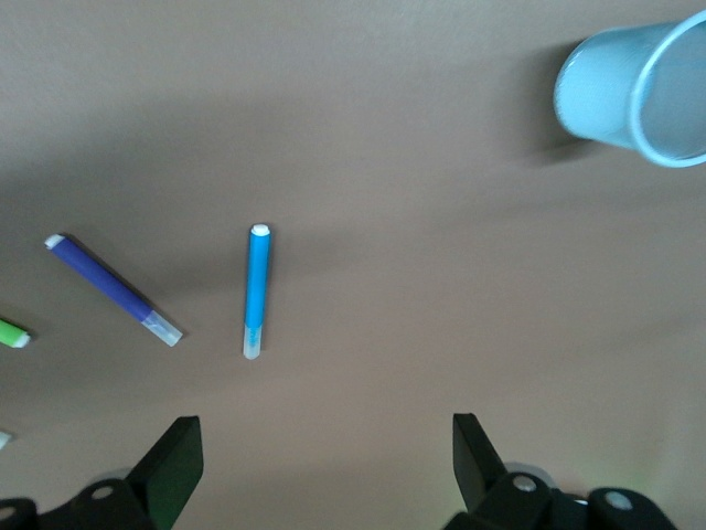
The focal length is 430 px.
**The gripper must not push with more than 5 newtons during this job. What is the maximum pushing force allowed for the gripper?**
5 newtons

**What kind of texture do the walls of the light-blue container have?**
A fine mesh

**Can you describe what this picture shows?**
Some markers and a light-blue mesh container lie on a plain greyish-brown surface, with two black gripper fingers at the bottom edge.

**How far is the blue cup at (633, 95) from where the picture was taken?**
roughly 25.0 cm

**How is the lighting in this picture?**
The lighting is fairly dim and uneven, with soft shadows on the surface.

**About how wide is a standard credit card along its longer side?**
About 8.6 centimetres

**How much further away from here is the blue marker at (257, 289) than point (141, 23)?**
roughly 8.2 cm

